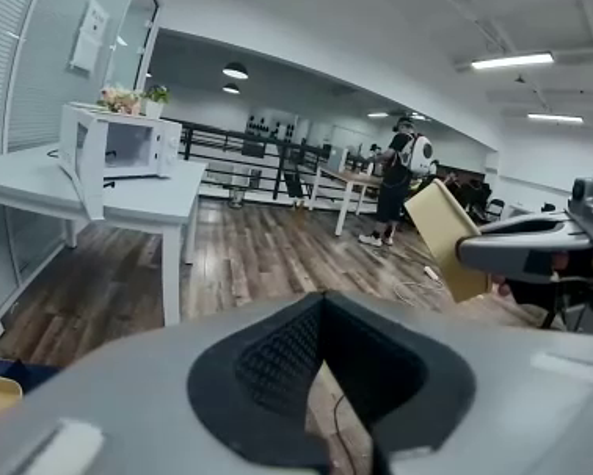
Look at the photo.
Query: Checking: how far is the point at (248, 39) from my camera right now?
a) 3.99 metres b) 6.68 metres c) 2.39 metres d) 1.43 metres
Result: c
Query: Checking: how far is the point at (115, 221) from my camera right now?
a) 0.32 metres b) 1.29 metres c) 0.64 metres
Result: c
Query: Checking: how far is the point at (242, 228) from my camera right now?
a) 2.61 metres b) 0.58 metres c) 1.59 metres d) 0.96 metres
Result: a
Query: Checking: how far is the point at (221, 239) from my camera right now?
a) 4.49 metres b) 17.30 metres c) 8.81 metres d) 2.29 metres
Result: d
